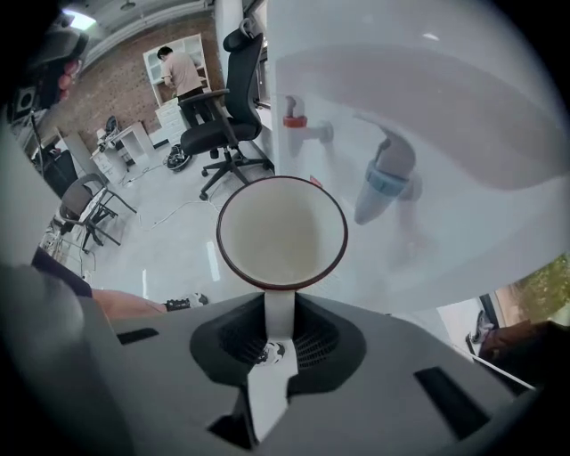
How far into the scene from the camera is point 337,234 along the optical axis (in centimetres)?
9.5

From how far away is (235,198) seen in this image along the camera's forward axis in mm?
99

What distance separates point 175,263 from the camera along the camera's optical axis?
2.462 feet

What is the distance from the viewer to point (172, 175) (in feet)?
4.290

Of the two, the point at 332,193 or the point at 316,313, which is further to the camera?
the point at 332,193

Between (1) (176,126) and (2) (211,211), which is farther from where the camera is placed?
(1) (176,126)

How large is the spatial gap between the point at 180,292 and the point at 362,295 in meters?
0.936

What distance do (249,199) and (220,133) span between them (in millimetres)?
839

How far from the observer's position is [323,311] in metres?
0.068

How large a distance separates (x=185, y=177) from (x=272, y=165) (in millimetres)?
984

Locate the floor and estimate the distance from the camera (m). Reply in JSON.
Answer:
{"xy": [183, 189], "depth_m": 1.147}

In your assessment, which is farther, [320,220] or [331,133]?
[331,133]

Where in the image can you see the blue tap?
[385,179]

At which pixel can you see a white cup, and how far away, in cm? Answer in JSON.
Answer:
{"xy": [281, 232], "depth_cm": 10.1}

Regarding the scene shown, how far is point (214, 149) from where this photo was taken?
717 mm

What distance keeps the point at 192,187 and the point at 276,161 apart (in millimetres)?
1282

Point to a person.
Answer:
[183, 67]

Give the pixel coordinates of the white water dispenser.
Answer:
[428,107]

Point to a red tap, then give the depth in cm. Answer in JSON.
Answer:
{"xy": [298, 125], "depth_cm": 11.2}

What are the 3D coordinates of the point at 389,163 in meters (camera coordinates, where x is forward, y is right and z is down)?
(0.082, 0.082, -0.048)

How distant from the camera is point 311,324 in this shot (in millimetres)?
73

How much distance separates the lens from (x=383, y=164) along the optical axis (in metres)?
0.088

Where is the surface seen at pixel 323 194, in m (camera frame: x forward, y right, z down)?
(0.103, 0.032, -0.025)
